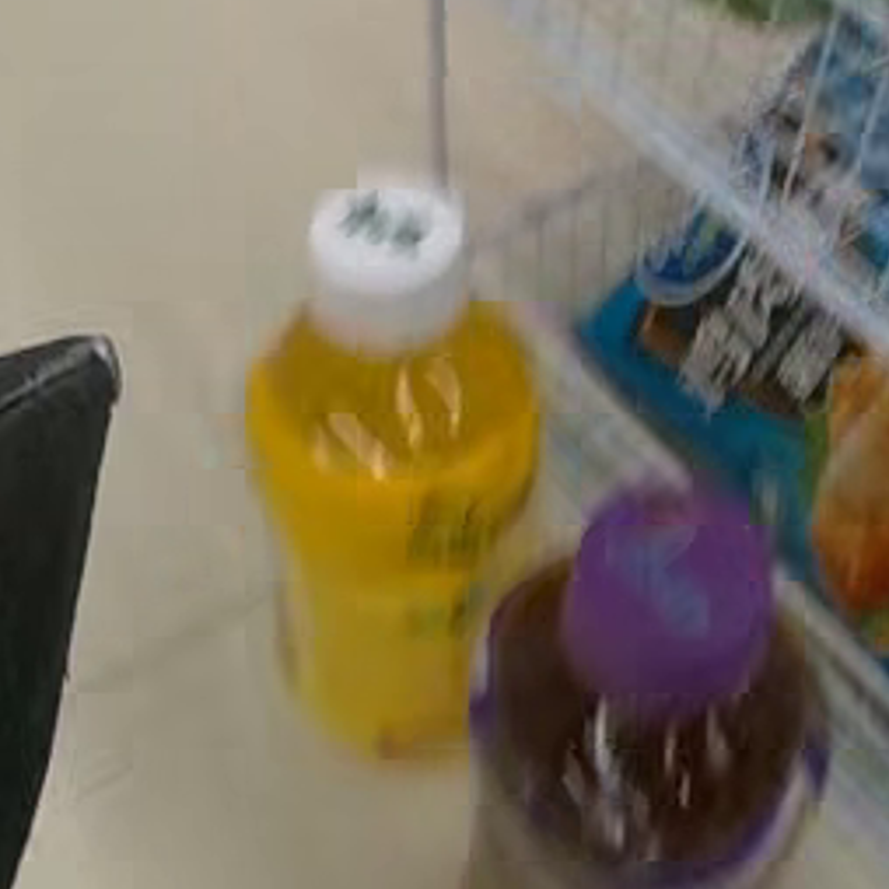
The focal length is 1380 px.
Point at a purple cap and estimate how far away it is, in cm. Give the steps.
Location: (666, 610)
Endpoints: (666, 488), (666, 712)
Apparent size = 712 - 488 = 224 px
Physical size ≈ 3.3 cm
Distance from the camera = focal length × physical size / apparent size = 1380 × 3.3 / 224 = 20.3 cm
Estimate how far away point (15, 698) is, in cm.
8.1
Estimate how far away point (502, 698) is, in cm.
21.8
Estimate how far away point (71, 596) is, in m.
0.093
